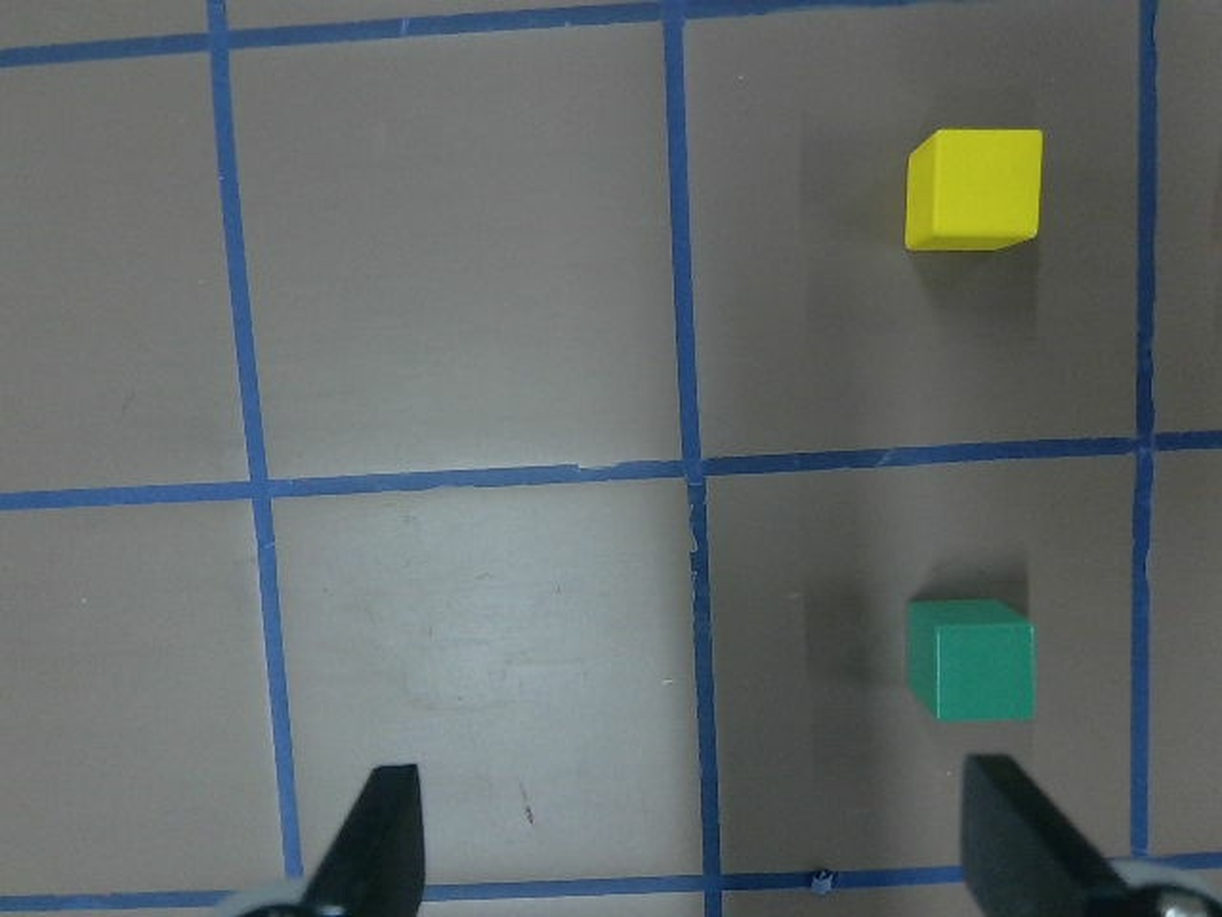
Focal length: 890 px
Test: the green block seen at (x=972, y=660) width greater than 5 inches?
No.
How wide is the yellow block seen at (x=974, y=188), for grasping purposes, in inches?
2.5 inches.
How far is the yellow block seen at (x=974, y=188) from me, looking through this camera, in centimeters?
41.7 centimeters.
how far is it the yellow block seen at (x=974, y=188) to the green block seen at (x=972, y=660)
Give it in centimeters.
22.8 centimeters.
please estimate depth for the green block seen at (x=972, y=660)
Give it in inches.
17.2 inches.
